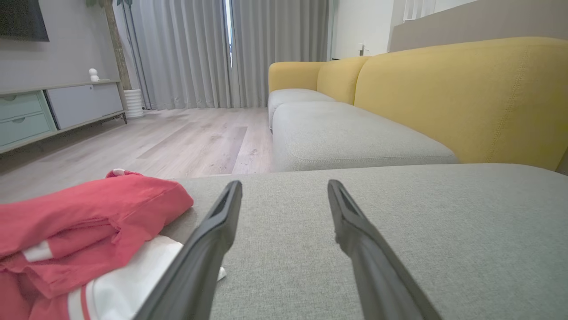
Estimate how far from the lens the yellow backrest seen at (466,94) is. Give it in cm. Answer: 68.1 centimeters or so.
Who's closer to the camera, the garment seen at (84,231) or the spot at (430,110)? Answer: The garment seen at (84,231) is closest.
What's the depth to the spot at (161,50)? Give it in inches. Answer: Close to 125.0 inches.
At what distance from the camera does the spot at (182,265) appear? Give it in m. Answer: The camera is 0.062 meters from the spot at (182,265).
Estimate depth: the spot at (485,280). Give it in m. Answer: Looks like 0.200 meters.
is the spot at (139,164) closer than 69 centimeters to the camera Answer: No
